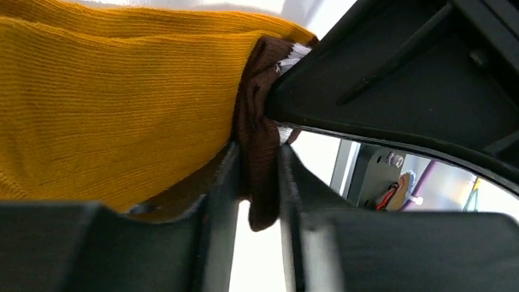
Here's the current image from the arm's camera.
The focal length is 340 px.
How much space is there between your fingertips and the plain mustard-orange sock located at (118, 95), in centimetres?
6.6 centimetres
